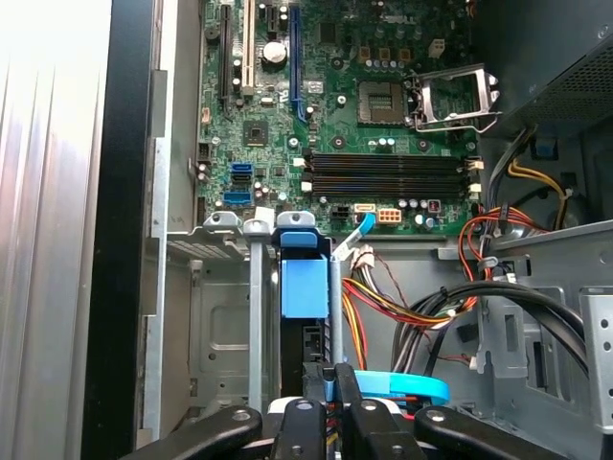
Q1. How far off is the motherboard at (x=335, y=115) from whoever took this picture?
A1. 33.7 cm

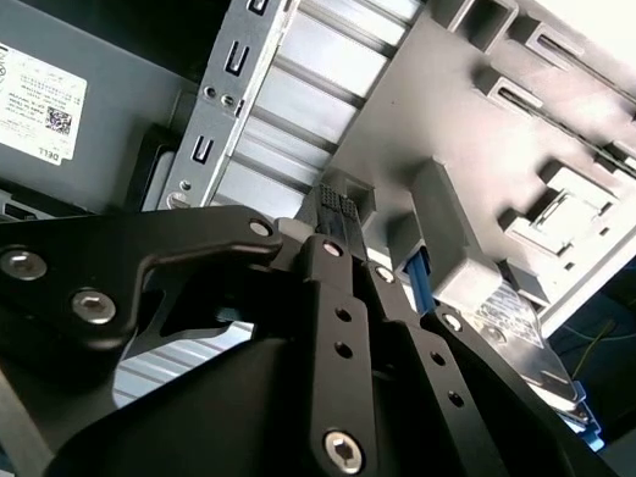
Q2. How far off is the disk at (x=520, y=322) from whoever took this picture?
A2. 34.6 cm

